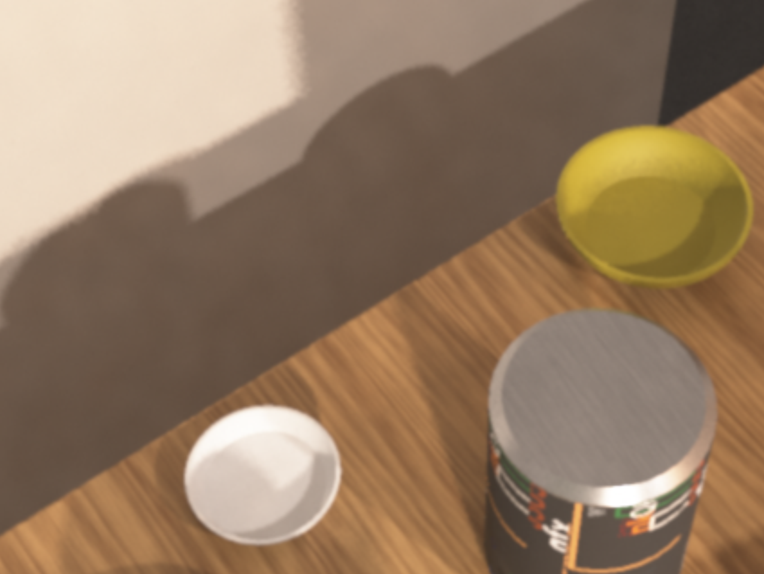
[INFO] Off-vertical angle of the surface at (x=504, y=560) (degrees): 0 deg
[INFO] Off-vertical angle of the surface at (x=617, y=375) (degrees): 90 deg
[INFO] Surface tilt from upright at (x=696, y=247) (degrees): 90 deg
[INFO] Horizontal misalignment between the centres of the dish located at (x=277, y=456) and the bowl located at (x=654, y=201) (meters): 0.197 m
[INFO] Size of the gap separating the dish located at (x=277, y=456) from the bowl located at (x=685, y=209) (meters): 0.127 m
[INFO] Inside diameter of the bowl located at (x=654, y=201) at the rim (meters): 0.077 m
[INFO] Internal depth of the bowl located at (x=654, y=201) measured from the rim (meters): 0.018 m
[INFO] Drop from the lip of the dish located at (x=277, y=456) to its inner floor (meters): 0.009 m
